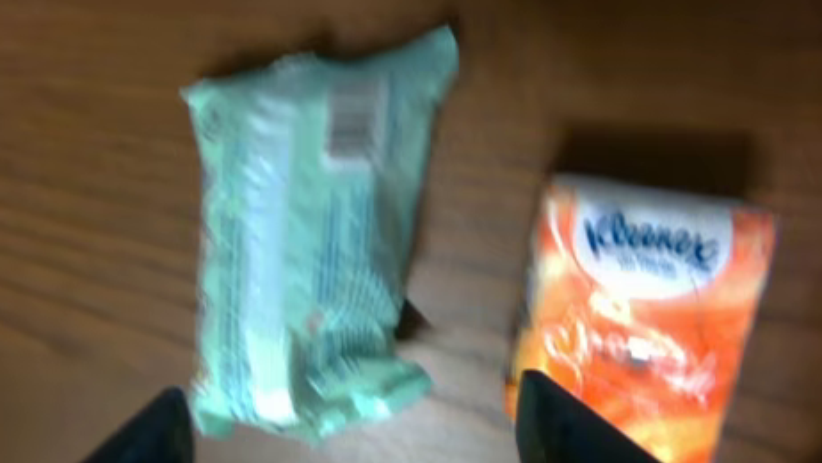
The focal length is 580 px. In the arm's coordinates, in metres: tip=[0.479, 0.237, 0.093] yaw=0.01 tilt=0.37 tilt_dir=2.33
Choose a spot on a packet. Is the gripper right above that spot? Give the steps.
Packet: at (315, 123)
Going straight down, the gripper lands at: (414, 285)
Error right in the picture: about -0.022 m
Error up in the picture: about 0.049 m
Picture right, in the arm's axes = (cos(yaw), sin(yaw)) = (cos(0.01), sin(0.01)) = (1.000, 0.010)
Picture up, in the arm's axes = (-sin(yaw), cos(yaw)) = (-0.010, 1.000)
Move = error right * picture right + error up * picture up = -0.022 * (1.000, 0.010) + 0.049 * (-0.010, 1.000) = (-0.022, 0.049) m
Target = tip + move = (0.479, 0.237) + (-0.022, 0.049) = (0.457, 0.286) m
Length of the move = sqrt((-0.022)^2 + 0.049^2) = 0.054 m
Lined up (within 0.02 m)? 0.054 >= 0.02, so no
